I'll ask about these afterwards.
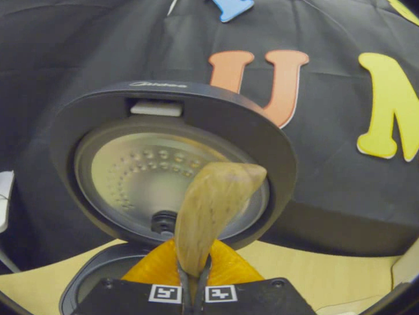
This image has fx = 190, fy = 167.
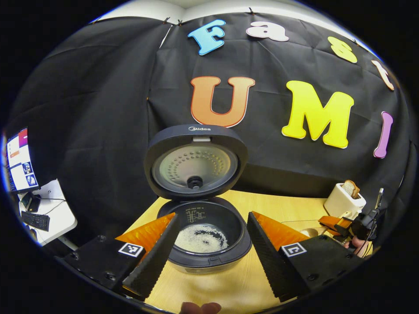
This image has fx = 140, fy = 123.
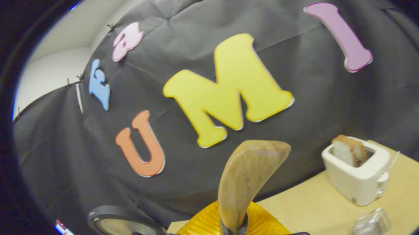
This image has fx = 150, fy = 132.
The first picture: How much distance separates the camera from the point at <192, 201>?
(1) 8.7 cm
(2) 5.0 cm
1
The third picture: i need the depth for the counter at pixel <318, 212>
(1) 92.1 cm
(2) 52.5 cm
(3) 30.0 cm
3
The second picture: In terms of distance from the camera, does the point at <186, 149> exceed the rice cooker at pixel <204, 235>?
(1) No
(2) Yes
1
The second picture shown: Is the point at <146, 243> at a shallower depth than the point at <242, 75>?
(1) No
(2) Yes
2
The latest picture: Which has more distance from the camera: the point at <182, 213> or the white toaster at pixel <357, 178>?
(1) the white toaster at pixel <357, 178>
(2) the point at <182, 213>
2
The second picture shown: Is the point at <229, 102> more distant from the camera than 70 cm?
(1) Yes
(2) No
2
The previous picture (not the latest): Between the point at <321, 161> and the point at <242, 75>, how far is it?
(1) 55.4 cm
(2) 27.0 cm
1
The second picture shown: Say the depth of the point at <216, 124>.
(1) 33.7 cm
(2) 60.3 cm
2
